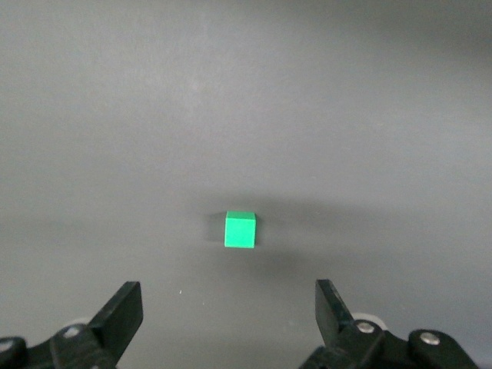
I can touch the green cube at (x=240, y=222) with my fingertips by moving 0 cm to the right, 1 cm up and 19 cm forward.
